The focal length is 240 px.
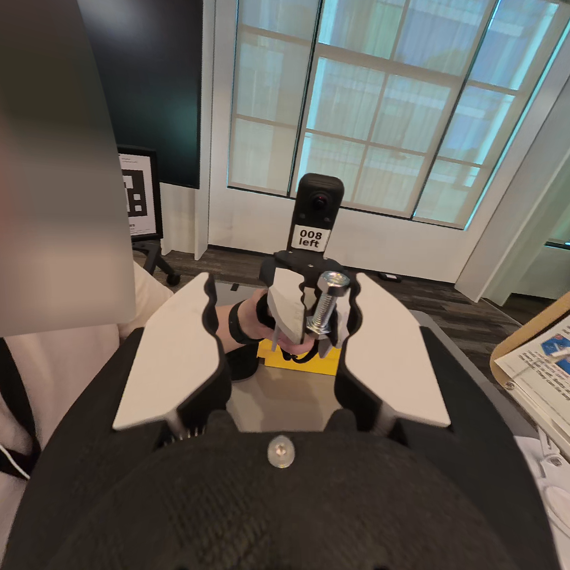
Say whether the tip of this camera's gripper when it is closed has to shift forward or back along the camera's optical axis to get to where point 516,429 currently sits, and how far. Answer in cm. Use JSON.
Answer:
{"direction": "forward", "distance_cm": 32.1}

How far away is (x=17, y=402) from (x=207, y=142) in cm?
266.1

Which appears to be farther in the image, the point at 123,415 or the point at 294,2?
the point at 294,2

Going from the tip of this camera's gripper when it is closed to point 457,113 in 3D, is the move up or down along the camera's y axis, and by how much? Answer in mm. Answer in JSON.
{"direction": "up", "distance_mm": 1770}

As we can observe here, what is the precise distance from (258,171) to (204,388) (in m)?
2.952

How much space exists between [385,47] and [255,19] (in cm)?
122.1

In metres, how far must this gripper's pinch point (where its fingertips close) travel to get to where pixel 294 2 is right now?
3.162

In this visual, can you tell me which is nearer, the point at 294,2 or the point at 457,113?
the point at 294,2

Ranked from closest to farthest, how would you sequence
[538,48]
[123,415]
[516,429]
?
[123,415] < [516,429] < [538,48]

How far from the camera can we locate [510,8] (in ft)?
6.977

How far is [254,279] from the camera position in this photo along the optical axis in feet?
8.118

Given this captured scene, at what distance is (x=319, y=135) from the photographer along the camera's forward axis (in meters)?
2.556

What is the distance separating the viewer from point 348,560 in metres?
0.037

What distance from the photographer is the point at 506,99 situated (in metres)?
2.428

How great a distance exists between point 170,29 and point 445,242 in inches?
128.03

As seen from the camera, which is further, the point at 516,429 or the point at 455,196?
the point at 455,196

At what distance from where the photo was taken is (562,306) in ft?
1.213

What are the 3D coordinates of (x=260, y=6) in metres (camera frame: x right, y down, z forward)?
(-0.216, -2.462, 2.113)

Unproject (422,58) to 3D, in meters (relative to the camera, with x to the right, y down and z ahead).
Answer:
(1.312, -2.155, 2.279)

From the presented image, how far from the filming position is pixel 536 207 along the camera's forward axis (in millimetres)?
2627

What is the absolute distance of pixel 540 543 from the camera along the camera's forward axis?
4.2cm

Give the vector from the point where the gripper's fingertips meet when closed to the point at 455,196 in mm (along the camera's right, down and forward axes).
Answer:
(2019, -1047, 2688)

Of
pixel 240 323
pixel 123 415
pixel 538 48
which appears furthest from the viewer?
pixel 538 48

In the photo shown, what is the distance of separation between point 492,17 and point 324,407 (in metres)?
3.617

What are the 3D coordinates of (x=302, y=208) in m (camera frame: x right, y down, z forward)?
(0.018, -0.078, 0.242)

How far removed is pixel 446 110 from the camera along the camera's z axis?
2464 millimetres

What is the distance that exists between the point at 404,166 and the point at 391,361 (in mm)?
3230
